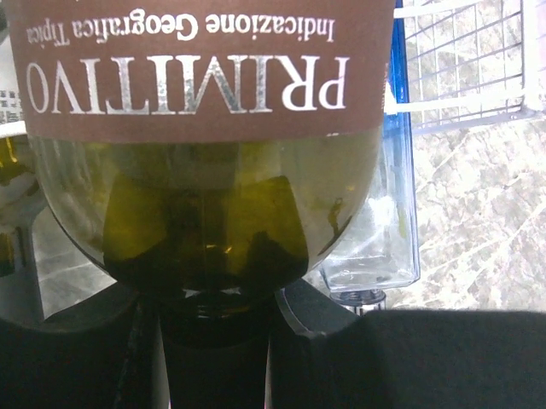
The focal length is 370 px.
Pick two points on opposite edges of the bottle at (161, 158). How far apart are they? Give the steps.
Real size ≈ 7.0 cm
Endpoints: (37, 158), (376, 158)
Size in pixels = 376 - 37 = 339 px
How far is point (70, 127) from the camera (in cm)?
6.4
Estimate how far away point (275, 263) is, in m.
0.075
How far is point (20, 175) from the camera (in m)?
0.160
